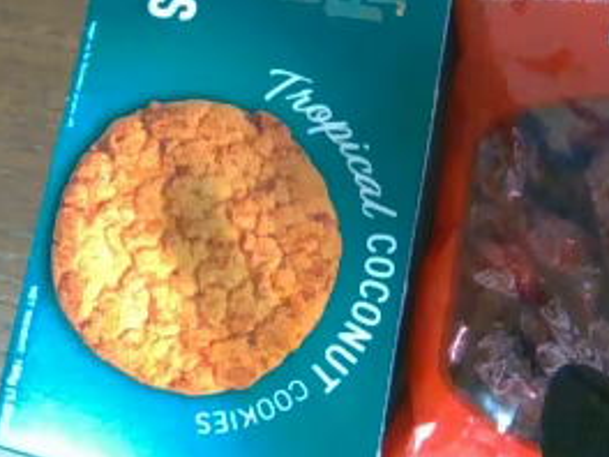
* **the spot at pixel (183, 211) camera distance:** 15 centimeters
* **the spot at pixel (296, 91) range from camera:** 16 centimeters
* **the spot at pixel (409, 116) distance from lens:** 16 centimeters
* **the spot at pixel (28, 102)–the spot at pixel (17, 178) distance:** 2 centimeters
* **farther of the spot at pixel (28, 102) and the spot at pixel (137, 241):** the spot at pixel (28, 102)
